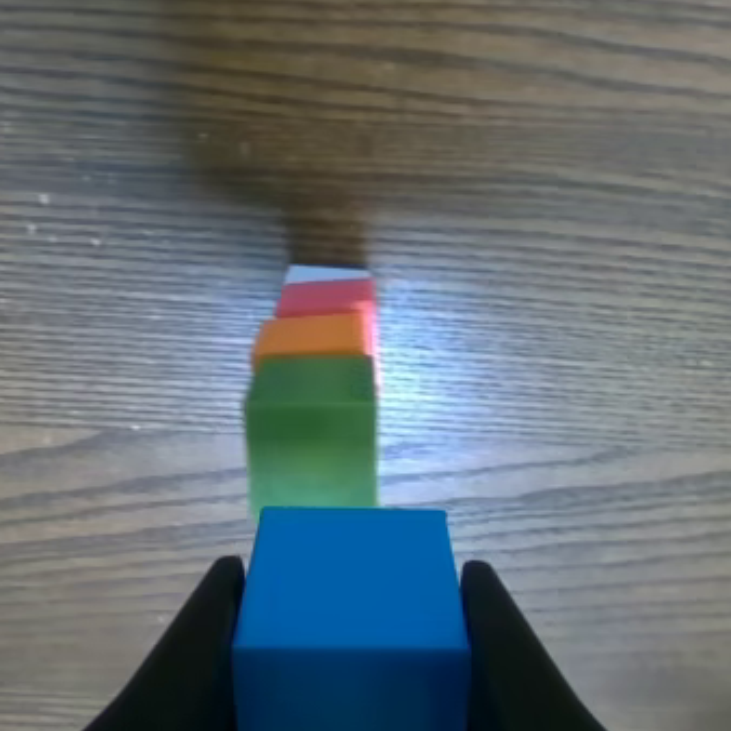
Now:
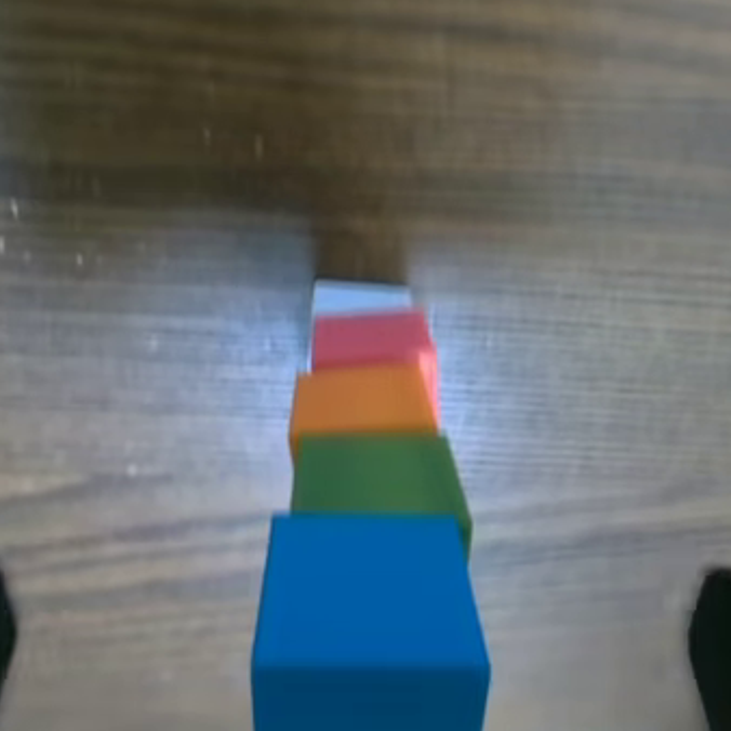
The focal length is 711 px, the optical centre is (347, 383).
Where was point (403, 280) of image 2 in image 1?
[364, 264]
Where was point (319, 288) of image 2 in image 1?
[292, 269]
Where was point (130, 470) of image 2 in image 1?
[134, 427]
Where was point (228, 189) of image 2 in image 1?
[219, 184]
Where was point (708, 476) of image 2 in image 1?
[634, 440]
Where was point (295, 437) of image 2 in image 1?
[257, 361]
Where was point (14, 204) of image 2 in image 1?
[43, 195]
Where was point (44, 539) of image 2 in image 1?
[58, 488]
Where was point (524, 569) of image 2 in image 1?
[476, 524]
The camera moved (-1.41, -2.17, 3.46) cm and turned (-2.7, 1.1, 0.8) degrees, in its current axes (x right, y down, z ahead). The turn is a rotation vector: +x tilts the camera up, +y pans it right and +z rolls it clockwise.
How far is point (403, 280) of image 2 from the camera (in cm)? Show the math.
Same point in image 1: (364, 264)
Lens distortion: small
Without the rotation = (364, 264) rotated by (2.7, -1.1, -0.8) degrees = (349, 229)
Shift in x = 349 - 403 = -54 px
Pixels from centre = 349 - 347 = 2 px
Depth = (focal length * move right - pixels from centre * move ahead) / shift = (711 * (-1.41) - 2 * 3.46) / (-54) = (-1002.51 - 6.92) / (-54) = -1009.43 / (-54) = 18.7 cm
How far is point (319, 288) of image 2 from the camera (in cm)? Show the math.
Same point in image 1: (292, 269)
Lens distortion: small
Without the rotation = (292, 269) rotated by (2.7, -1.1, -0.8) degrees = (276, 235)
Shift in y = 235 - 288 = -53 px
Pixels from centre = 235 - 383 = -148 px
Depth = (focal length * move down - pixels from centre * move ahead) / shift = (711 * (-2.17) - (-148) * 3.46) / (-53) = (-1542.87 - (-512.08)) / (-53) = -1030.79 / (-53) = 19.4 cm
